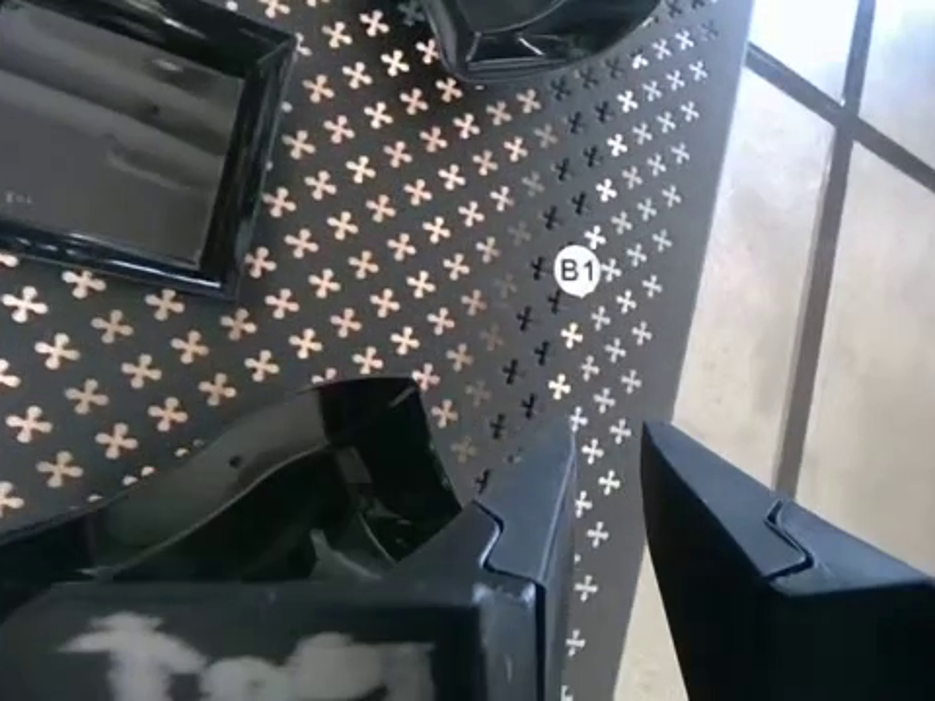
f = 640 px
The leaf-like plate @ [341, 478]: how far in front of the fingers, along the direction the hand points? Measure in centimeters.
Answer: ~2.1 centimeters.
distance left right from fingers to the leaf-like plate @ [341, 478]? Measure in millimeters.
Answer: Left: 57 millimeters.
